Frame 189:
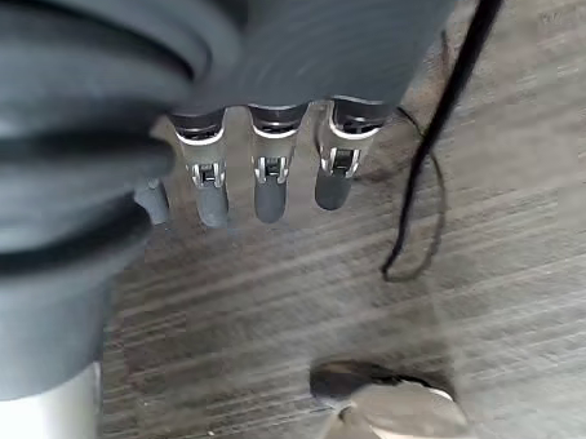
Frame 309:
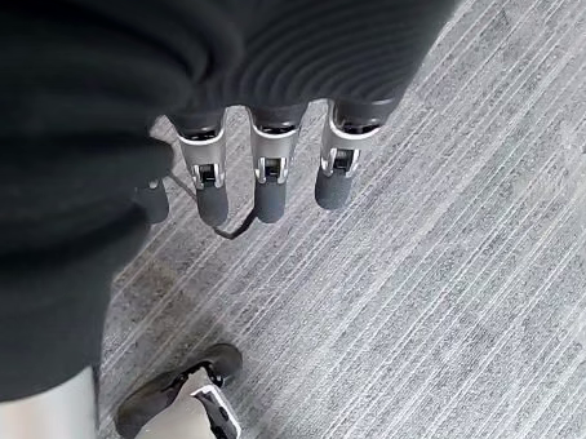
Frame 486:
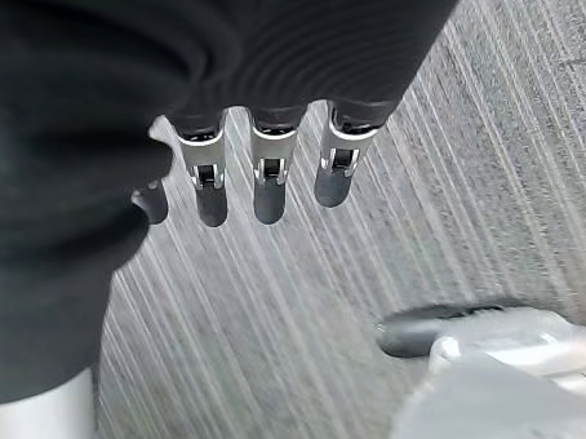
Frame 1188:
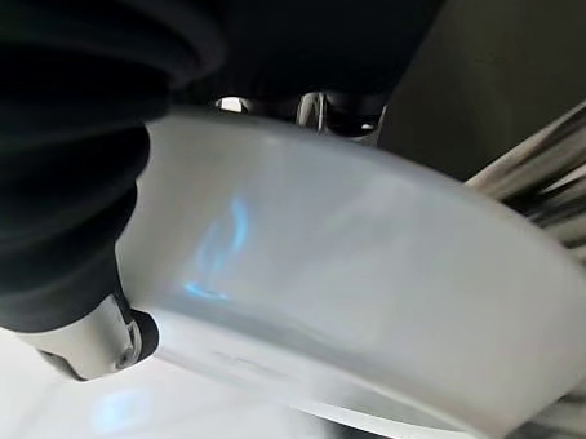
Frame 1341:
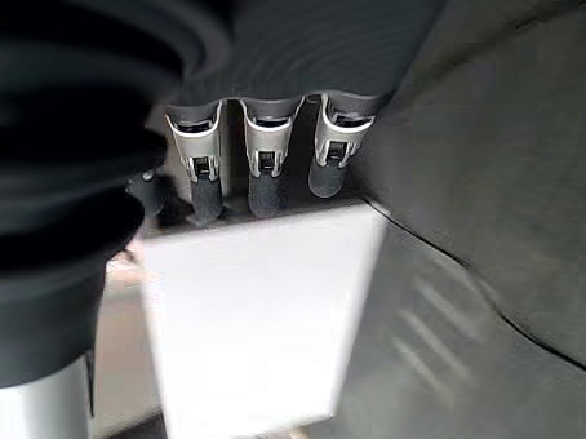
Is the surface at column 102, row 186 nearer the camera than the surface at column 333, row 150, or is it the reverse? The surface at column 102, row 186
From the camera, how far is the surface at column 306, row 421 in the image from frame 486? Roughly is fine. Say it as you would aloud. Sixty-two centimetres
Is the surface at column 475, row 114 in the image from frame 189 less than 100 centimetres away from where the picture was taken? Yes
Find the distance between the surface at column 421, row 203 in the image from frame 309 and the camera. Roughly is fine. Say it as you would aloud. Sixty-four centimetres
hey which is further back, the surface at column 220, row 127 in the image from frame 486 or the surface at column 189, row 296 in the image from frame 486 The surface at column 189, row 296 in the image from frame 486
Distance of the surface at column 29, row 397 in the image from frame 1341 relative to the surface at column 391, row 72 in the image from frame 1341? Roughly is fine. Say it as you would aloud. Eleven centimetres
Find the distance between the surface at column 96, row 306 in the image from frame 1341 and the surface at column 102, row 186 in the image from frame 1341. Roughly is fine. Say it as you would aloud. Three centimetres
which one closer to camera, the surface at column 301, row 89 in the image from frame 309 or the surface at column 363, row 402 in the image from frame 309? The surface at column 301, row 89 in the image from frame 309
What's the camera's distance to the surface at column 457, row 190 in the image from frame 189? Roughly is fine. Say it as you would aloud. Sixty-three centimetres
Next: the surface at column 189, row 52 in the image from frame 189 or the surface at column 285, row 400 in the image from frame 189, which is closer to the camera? The surface at column 189, row 52 in the image from frame 189
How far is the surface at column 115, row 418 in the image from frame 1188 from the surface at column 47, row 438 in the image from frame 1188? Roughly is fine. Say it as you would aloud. Seven centimetres
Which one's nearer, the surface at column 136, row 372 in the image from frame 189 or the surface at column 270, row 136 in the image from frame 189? The surface at column 270, row 136 in the image from frame 189
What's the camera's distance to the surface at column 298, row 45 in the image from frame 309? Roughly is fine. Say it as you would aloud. Seven centimetres
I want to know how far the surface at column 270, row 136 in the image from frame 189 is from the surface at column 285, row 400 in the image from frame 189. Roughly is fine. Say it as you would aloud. Fifty-two centimetres
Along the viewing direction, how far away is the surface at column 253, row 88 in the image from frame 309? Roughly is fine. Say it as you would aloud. Eight centimetres
